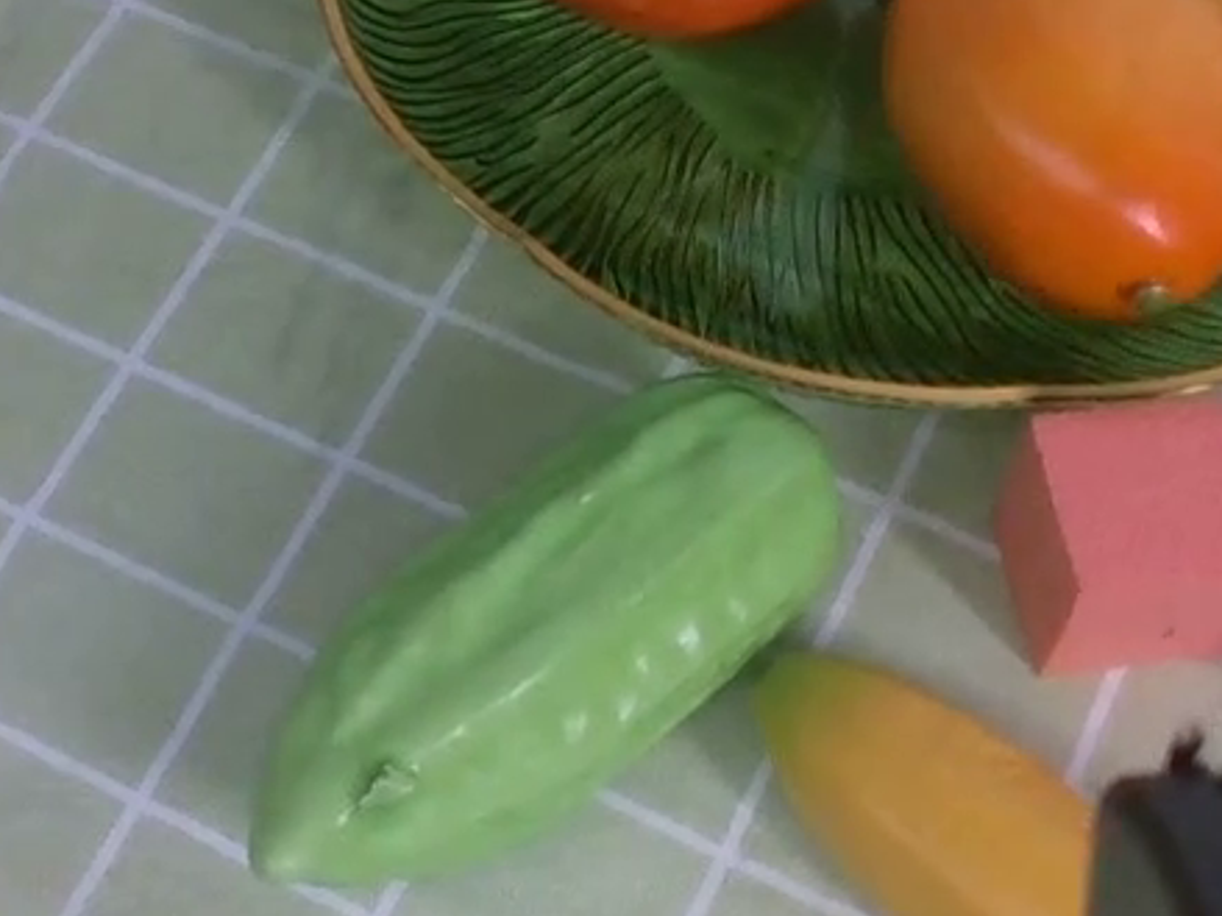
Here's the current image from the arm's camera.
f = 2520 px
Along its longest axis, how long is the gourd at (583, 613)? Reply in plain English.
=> The maximum extent of the gourd at (583, 613) is roughly 12.0 centimetres.
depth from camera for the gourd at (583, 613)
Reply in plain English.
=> From the viewpoint of this photo, the gourd at (583, 613) is 41.7 centimetres away.
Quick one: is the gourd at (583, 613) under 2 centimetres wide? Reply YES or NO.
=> NO
